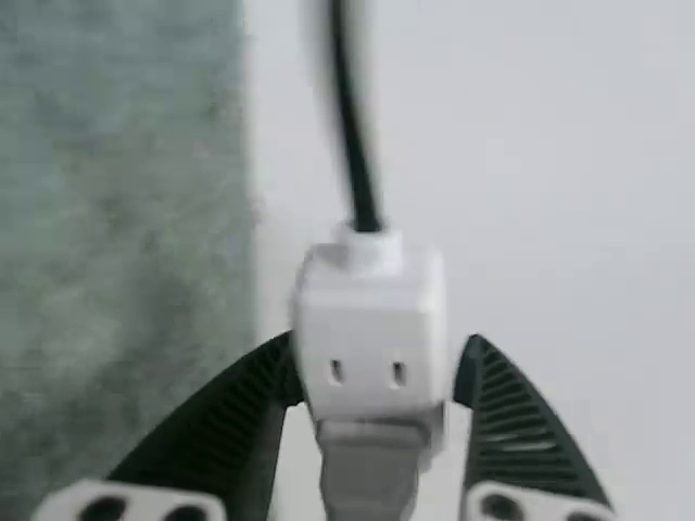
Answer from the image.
the spot at pixel x=578, y=145 distance to camera (cm): 21.4
the spot at pixel x=538, y=70 depth estimate (cm): 20.7
the spot at pixel x=277, y=323 / the spot at pixel x=538, y=70 distance (cm): 15.8
distance from camera to the spot at pixel x=140, y=90 (cm): 12.8
estimated depth of the spot at pixel x=277, y=323 (cm): 22.4
